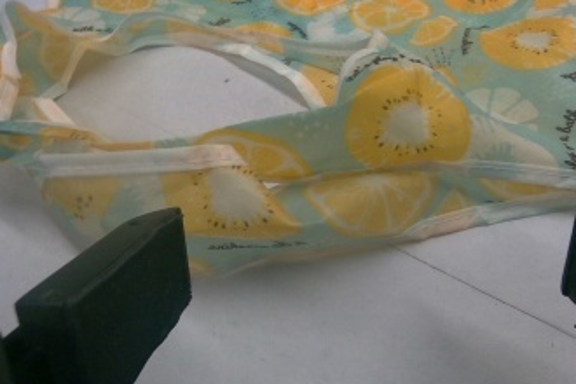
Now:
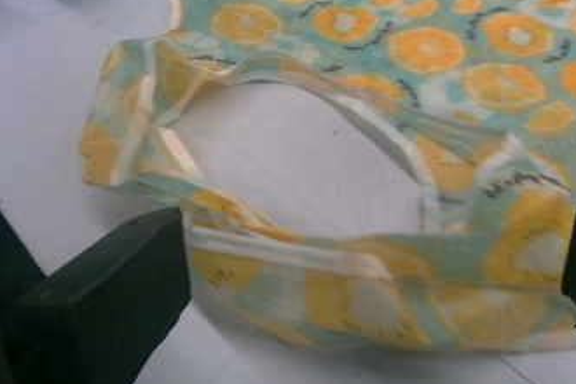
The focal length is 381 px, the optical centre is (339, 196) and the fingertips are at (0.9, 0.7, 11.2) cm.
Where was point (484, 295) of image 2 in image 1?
[362, 181]
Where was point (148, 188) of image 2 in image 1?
out of view
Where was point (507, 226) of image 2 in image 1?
[359, 95]
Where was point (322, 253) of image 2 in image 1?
[172, 152]
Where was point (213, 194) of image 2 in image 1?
[69, 128]
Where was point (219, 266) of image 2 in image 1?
[77, 193]
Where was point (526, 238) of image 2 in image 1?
[385, 108]
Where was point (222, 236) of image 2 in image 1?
[71, 158]
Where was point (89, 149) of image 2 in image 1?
out of view
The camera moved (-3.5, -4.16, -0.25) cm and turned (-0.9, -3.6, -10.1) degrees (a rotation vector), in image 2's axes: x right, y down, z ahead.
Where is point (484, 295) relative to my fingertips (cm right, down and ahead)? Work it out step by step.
Match in image 1: (362, 181)
Lens distortion: small
With the camera's turn undone = (362, 181) rotated by (0.9, 3.6, 10.1) degrees = (389, 181)
Parallax in y = 181 − 295 = -114 px
Pixels from centre = 181 − 196 = -15 px
Depth = (focal length × move down − pixels from centre × move ahead) ÷ parallax = (381 × (-4.16) − (-15) × (-0.25)) ÷ (-114) = (-1584.96 − 3.75) ÷ (-114) = -1588.71 ÷ (-114) = 13.9 cm
Right of the camera = (x − centre x) × depth ÷ focal length = (484 − 339) × 13.9 ÷ 381 = 5.3 cm
Down from the camera = (y − centre y) × depth ÷ focal length = (295 − 196) × 13.9 ÷ 381 = 3.6 cm
From the fingertips = (right, down, depth) − fingertips = (5.3, 3.6, 13.9) − (0.9, 0.7, 11.2) = (4.4, 2.9, 2.7) cm
If I closed now, would that point be between the fingertips? no
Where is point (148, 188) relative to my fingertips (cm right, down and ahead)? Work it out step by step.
Match in image 1: out of view, so can't triangulate
Depth by eye ≈ 14.4 cm
Right of the camera = (x − centre x) × depth ÷ focal length = (148 − 339) × 14.4 ÷ 381 = -7.2 cm
Down from the camera = (y − centre y) × depth ÷ focal length = (188 − 196) × 14.4 ÷ 381 = -0.3 cm
From the fingertips = (right, down, depth) − fingertips = (-7.2, -0.3, 14.4) − (0.9, 0.7, 11.2) = (-8.1, -1.0, 3.2) cm
If I closed now, would that point be between the fingertips? no
